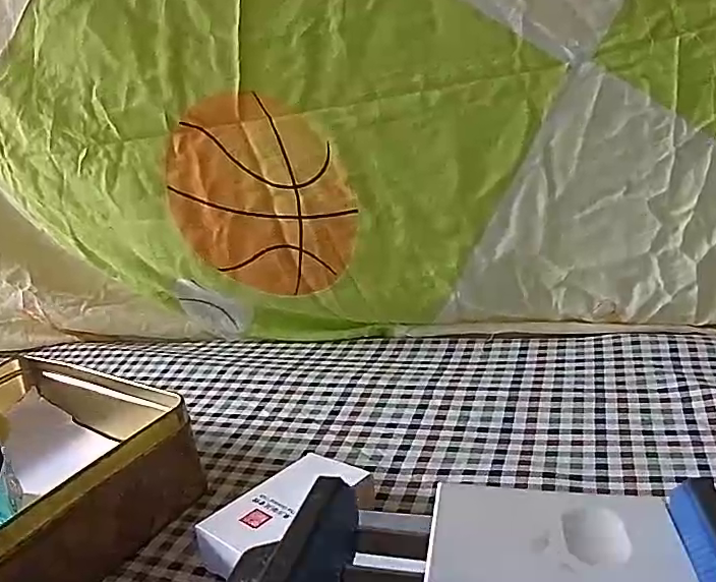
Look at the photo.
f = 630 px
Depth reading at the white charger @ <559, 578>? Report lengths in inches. Around 3.6 inches.
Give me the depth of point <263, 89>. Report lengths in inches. Roughly 17.5 inches from the viewpoint.
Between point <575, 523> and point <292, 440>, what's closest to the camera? That would be point <575, 523>.
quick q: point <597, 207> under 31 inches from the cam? Yep
